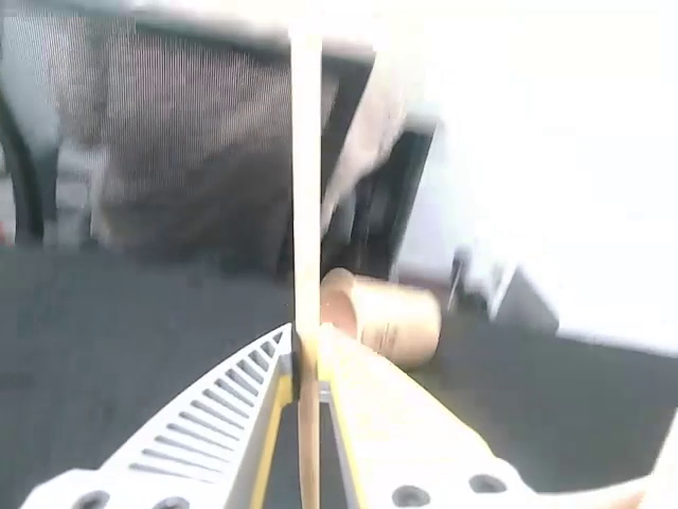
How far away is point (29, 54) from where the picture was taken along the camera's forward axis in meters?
0.52

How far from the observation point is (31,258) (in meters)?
0.46

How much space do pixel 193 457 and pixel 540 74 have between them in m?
1.34

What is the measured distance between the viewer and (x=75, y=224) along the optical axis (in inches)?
27.13

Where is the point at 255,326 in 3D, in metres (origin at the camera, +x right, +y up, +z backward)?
(-0.075, -0.065, -0.428)

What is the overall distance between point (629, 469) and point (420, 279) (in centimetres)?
127.0

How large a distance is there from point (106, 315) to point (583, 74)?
108.7 cm

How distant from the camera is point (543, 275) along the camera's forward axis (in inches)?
45.60

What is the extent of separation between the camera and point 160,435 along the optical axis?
0.09 metres

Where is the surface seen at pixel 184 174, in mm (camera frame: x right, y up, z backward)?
(-191, 98, -594)

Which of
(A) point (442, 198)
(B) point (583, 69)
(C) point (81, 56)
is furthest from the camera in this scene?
(A) point (442, 198)

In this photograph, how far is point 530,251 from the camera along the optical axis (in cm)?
122.4

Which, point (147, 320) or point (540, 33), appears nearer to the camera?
point (147, 320)

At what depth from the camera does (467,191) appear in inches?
57.75

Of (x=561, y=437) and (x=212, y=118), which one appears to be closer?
(x=561, y=437)

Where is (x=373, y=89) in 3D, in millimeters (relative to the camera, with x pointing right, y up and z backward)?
(44, 209, -613)

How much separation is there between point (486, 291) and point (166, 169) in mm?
1065

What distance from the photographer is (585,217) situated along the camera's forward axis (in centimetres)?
103.8

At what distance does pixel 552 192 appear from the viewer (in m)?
1.15

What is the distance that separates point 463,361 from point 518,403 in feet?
0.19

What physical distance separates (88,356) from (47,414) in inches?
2.23

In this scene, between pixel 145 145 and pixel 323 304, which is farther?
pixel 145 145

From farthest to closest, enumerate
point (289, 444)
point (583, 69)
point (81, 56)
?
point (583, 69)
point (81, 56)
point (289, 444)
